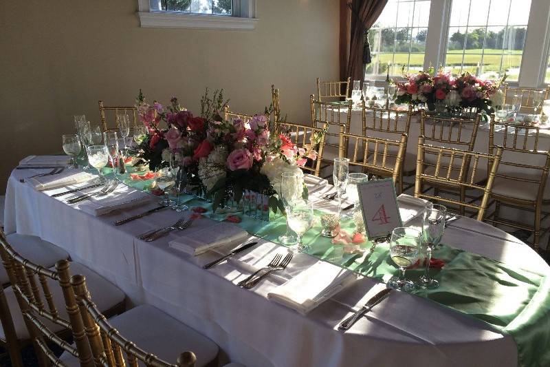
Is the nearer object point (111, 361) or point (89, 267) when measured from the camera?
point (111, 361)

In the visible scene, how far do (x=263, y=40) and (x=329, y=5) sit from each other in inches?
52.8

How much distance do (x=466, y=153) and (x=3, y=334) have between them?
76.0 inches

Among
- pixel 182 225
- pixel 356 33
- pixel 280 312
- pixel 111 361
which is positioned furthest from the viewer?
pixel 356 33

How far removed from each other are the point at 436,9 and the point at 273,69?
2142mm

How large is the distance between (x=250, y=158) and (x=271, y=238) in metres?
0.30

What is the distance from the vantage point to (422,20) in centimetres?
554

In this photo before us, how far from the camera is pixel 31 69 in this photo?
10.9 feet

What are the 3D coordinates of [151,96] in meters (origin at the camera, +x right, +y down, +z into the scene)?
(-1.18, -0.84, 4.13)

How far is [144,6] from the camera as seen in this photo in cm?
387

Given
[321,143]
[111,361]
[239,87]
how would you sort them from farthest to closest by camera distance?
[239,87] > [321,143] > [111,361]

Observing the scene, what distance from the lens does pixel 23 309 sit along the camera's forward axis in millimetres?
1269

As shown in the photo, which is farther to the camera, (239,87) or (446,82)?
(239,87)

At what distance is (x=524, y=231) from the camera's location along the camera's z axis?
10.5 feet

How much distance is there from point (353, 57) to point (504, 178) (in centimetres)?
354

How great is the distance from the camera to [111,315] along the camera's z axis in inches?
63.5

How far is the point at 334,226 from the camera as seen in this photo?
4.97 feet

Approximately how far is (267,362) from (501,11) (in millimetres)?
5207

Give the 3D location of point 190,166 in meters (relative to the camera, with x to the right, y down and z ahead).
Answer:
(-0.34, -0.07, 1.75)

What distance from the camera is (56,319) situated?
114 centimetres

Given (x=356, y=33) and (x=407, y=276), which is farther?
(x=356, y=33)

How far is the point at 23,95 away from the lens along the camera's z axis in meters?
3.32

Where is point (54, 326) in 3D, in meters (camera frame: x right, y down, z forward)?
(-0.77, 0.50, 1.51)
